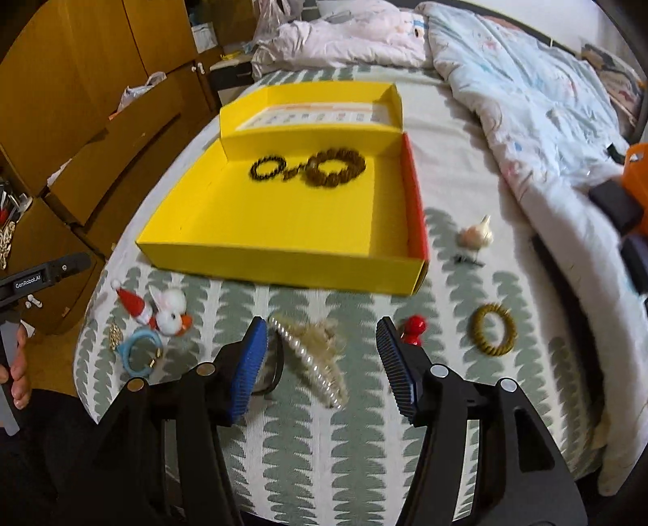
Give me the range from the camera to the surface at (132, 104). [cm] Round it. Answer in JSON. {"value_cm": 68}
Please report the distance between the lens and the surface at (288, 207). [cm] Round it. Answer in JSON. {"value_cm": 33}
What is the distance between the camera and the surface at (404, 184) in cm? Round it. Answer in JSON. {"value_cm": 33}
